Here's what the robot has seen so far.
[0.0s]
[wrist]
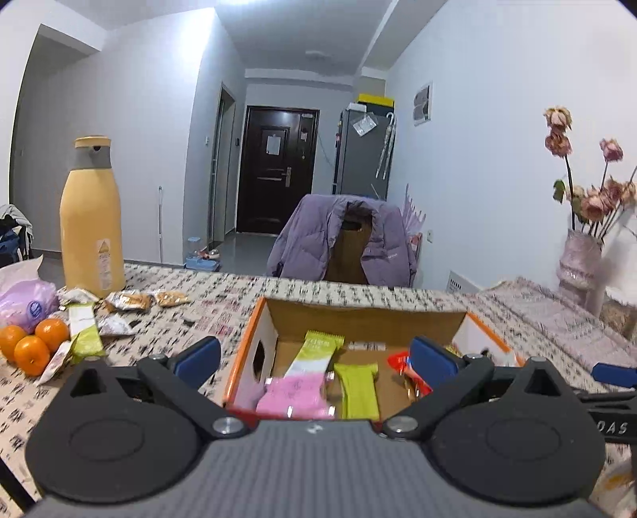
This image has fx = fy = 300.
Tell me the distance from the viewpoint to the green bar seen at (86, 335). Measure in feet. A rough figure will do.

1 foot

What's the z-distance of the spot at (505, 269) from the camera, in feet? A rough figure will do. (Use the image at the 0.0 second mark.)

4 feet

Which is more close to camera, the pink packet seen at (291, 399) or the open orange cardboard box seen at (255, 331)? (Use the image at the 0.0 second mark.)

the pink packet

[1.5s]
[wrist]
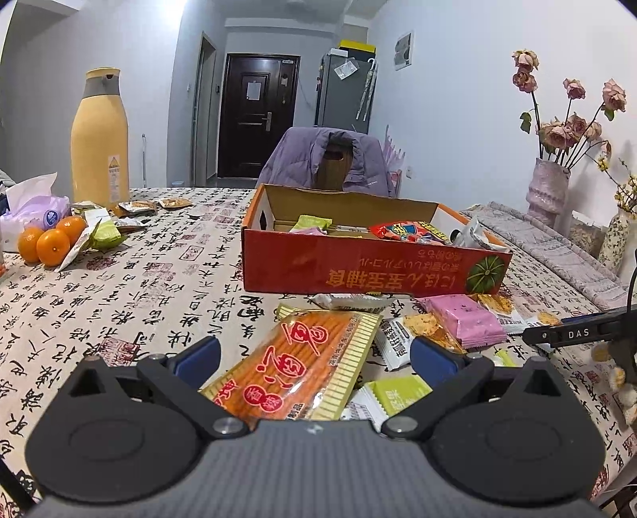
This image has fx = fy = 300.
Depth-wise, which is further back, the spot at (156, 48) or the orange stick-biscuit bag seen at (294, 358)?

the spot at (156, 48)

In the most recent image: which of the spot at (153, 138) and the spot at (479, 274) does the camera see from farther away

the spot at (153, 138)

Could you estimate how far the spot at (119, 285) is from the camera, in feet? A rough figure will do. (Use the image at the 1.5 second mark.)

1 foot

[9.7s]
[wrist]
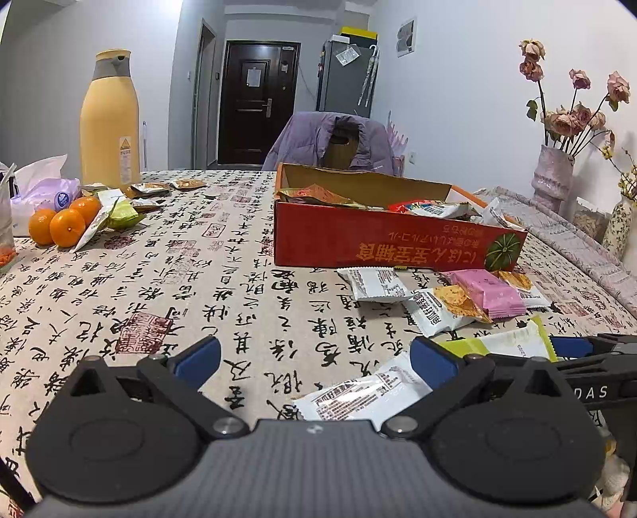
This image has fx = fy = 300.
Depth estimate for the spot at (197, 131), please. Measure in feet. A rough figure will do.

11 feet

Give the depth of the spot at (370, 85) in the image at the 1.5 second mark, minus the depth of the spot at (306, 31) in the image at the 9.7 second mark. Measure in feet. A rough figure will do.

-3 feet

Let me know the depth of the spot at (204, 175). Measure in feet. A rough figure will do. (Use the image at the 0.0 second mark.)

10 feet

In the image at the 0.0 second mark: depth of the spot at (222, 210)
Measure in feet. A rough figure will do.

13 feet

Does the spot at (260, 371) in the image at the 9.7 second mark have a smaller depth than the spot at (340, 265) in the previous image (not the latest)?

yes

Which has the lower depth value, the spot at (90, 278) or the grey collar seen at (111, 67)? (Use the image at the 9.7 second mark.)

the spot at (90, 278)

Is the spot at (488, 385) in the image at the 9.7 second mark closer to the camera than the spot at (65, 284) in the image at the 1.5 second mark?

yes

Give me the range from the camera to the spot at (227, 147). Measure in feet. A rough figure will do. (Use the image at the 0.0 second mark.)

12 feet

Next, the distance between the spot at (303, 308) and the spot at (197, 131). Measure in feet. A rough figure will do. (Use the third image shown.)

13 feet

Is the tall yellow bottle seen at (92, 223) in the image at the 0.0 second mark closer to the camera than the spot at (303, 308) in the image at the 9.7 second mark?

no

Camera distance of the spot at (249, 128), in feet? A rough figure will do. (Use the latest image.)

14 feet

